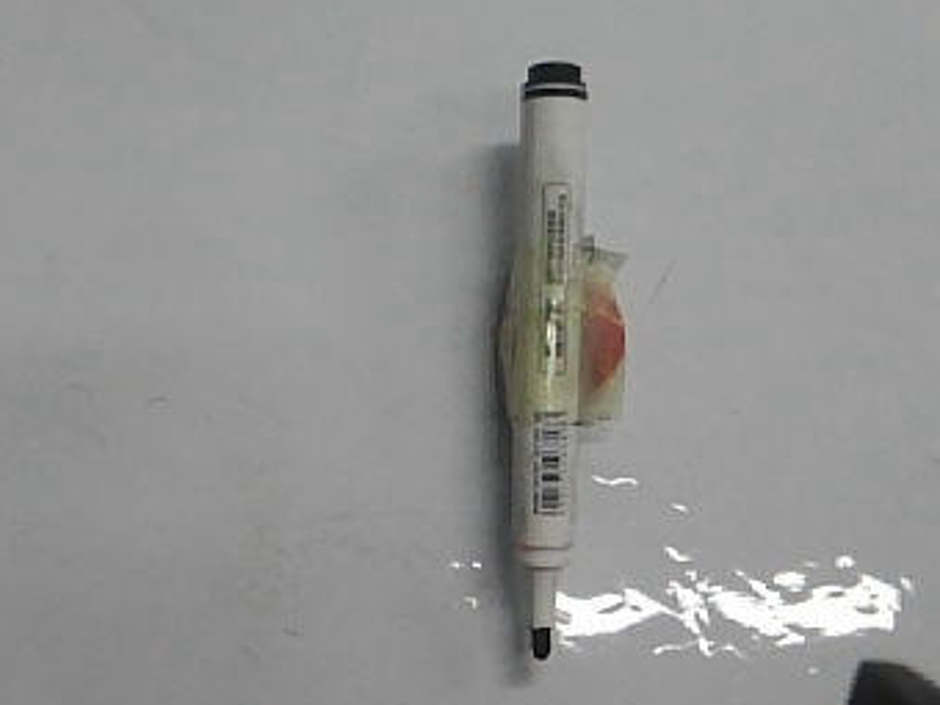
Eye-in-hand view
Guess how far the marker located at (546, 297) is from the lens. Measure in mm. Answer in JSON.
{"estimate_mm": 316}
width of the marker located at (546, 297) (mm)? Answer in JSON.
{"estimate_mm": 17}
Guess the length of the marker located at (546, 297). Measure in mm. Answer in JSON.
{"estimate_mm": 139}
